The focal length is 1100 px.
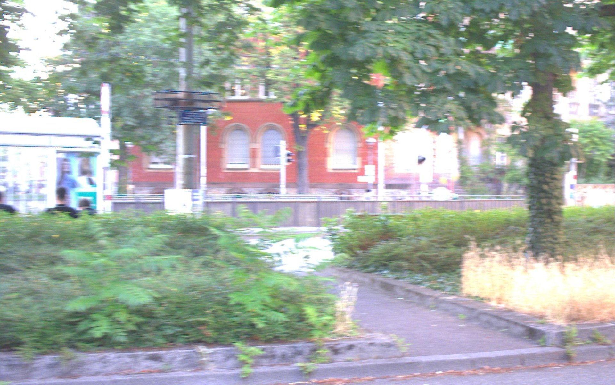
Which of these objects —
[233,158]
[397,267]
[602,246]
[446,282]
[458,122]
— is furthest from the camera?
[233,158]

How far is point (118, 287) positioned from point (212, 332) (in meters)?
0.84

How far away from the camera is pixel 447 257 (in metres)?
14.5

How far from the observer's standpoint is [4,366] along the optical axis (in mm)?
7927

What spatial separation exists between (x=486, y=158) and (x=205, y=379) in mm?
59116

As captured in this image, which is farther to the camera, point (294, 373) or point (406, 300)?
point (406, 300)

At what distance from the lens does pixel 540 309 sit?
437 inches

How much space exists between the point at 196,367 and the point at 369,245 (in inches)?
298

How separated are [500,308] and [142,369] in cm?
455

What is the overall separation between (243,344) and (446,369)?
1.70 m

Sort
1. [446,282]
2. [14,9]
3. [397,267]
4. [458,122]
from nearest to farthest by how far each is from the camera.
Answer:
[458,122]
[14,9]
[446,282]
[397,267]

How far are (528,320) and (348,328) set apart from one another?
2.17 metres

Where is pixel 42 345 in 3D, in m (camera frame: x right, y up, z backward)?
(-1.97, -1.17, -8.22)

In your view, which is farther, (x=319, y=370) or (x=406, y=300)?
(x=406, y=300)

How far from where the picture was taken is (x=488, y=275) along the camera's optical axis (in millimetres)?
11993

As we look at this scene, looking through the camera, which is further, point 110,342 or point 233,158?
point 233,158

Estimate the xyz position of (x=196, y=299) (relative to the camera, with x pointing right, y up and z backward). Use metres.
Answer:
(-0.88, -0.89, -8.92)

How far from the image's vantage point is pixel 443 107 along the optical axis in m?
10.8

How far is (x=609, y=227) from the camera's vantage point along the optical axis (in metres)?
17.0

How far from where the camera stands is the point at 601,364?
9752 millimetres

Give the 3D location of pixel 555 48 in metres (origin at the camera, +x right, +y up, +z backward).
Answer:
(2.63, 1.46, -11.51)

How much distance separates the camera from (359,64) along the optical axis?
37.2ft

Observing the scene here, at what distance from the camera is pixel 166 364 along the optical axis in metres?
8.31
